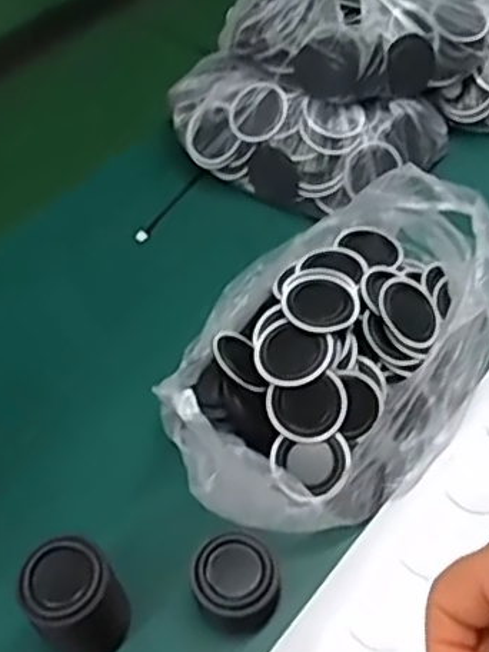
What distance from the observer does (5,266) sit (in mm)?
567

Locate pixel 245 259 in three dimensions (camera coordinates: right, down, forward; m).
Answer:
(0.000, -0.041, 0.496)

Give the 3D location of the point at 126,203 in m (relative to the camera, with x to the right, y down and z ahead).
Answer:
(-0.082, -0.085, 0.549)

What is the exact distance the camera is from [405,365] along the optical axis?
41.4 centimetres

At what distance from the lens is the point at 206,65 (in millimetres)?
537

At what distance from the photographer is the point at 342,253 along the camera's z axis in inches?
17.77

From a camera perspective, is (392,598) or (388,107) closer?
(392,598)

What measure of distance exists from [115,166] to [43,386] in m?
0.185

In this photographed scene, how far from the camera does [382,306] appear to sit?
0.418m

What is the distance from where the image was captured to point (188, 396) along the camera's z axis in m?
0.337

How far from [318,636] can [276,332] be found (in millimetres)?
145

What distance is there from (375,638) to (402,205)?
0.725 feet

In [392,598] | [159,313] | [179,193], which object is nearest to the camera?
[392,598]

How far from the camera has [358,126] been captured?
49.5 cm

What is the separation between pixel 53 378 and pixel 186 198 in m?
0.150

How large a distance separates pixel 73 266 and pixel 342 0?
0.798ft

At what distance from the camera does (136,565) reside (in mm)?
391

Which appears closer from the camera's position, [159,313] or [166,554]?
[166,554]

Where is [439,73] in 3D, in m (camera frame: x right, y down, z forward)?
(0.125, -0.162, 0.513)

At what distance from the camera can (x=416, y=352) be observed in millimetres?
412

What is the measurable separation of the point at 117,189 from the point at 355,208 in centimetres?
19.3

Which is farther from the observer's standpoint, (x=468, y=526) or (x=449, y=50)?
(x=449, y=50)

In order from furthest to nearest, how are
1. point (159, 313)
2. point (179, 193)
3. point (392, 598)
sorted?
point (179, 193) > point (159, 313) > point (392, 598)
